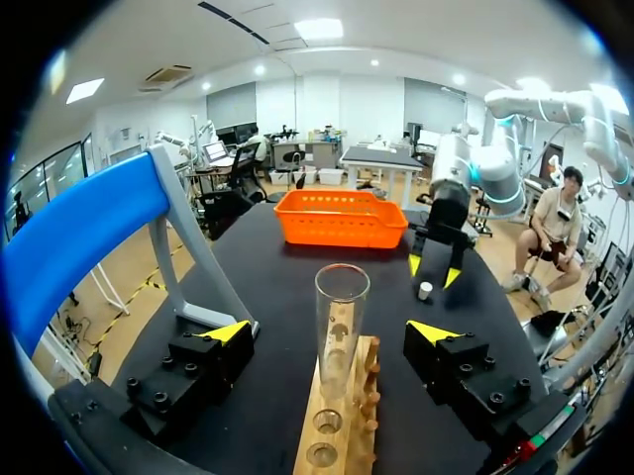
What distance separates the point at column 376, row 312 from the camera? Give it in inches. The depth is 12.6 inches.
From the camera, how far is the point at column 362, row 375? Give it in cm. It's 21.5 centimeters away.
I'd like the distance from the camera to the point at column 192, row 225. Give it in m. 0.191 meters.
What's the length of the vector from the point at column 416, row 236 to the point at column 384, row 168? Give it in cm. My estimate is 141.7 centimeters.
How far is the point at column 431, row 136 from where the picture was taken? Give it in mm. Roughly 4067 millimeters.
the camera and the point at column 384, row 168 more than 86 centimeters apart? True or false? true
